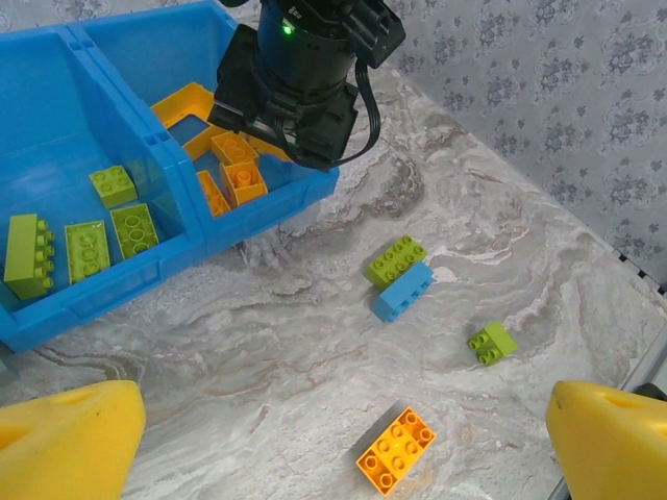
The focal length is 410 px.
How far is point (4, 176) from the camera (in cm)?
39.1
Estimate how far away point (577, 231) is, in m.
0.53
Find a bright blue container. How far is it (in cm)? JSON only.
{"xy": [81, 83], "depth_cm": 37.3}
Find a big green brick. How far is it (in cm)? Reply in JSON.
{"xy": [406, 252], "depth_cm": 42.3}
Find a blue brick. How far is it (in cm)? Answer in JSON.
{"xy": [415, 281], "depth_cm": 39.2}
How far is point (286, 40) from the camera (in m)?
0.20
